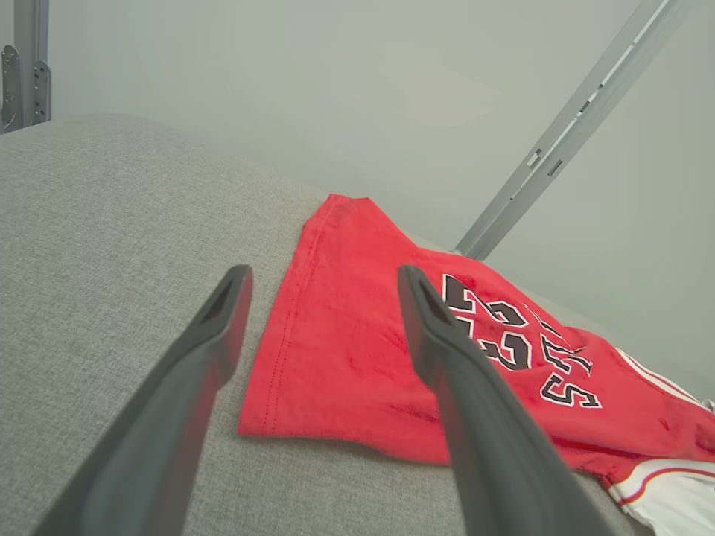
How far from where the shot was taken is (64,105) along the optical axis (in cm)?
69.6

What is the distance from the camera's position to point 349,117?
69.9 centimetres

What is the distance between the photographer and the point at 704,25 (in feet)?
1.96

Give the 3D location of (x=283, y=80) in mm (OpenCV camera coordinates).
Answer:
(-140, -357, 666)

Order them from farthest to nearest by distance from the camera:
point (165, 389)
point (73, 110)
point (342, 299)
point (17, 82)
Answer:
point (73, 110) > point (17, 82) > point (342, 299) > point (165, 389)

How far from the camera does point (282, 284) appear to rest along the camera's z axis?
277mm

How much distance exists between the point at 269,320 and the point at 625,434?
27.8cm

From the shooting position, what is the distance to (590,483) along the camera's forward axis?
276mm

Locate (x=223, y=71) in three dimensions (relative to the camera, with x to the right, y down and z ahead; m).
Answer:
(-0.257, -0.380, 0.658)

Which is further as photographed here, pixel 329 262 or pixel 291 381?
pixel 329 262

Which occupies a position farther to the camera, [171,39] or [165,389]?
[171,39]

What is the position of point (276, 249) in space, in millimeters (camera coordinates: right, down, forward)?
(-70, -16, 310)

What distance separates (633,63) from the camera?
0.63 metres

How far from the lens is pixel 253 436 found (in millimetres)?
190

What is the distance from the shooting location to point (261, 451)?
18.7 cm

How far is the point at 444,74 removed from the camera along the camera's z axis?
652 mm

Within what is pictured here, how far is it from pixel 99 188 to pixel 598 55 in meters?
0.77

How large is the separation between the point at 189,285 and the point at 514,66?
66.4cm

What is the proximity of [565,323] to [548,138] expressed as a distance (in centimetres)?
39.8

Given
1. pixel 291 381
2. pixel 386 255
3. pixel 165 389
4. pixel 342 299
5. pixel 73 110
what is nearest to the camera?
pixel 165 389

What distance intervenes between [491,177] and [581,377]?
0.51 meters

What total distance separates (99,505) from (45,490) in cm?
14.2

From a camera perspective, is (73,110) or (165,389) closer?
(165,389)
